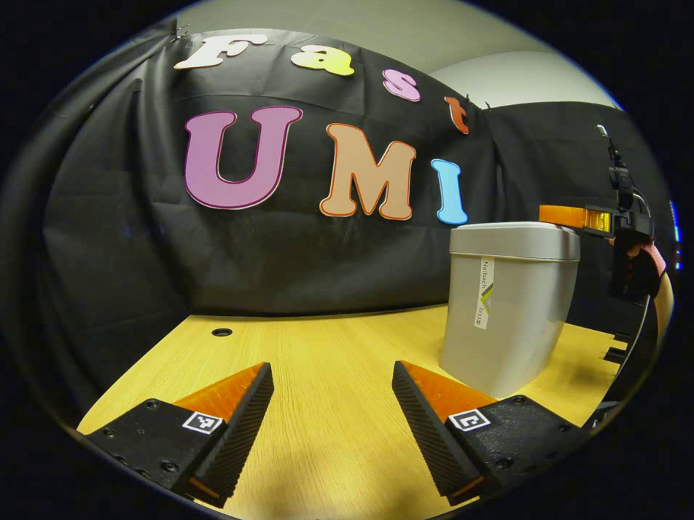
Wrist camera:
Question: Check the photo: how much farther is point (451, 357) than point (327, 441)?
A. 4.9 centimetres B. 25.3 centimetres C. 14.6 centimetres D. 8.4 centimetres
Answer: C.

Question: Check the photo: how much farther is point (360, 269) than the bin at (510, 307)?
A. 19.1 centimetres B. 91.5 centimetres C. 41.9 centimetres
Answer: C.

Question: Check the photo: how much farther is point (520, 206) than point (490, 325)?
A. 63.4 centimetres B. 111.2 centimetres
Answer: A.

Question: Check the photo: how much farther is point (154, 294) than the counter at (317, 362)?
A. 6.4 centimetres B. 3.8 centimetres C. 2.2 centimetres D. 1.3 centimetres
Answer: A.

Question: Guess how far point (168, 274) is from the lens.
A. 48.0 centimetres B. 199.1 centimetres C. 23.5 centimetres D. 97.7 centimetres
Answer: A.

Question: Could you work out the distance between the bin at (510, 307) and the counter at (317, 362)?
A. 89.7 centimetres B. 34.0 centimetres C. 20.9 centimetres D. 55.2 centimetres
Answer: B.

